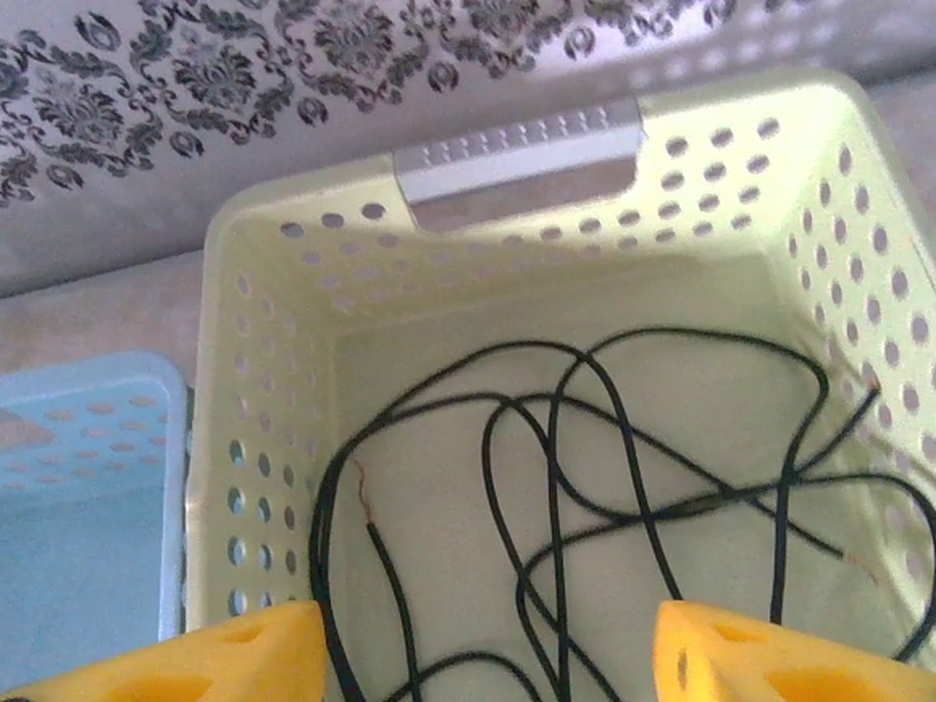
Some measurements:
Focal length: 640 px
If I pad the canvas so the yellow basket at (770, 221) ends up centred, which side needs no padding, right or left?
left
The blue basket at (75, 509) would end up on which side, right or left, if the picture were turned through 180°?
right
